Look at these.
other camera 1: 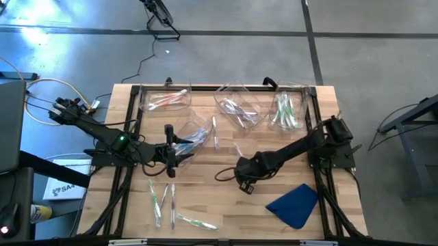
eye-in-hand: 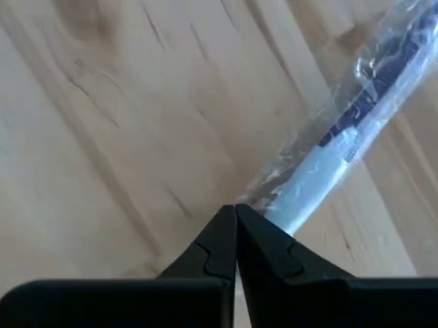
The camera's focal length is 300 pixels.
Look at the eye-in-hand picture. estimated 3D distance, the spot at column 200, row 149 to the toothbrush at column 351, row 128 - 53 mm.
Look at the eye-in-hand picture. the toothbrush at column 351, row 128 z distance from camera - 100 mm.
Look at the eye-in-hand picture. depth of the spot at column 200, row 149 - 109 mm.
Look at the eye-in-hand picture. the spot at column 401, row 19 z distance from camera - 100 mm.
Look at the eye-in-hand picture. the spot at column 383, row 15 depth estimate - 100 mm.
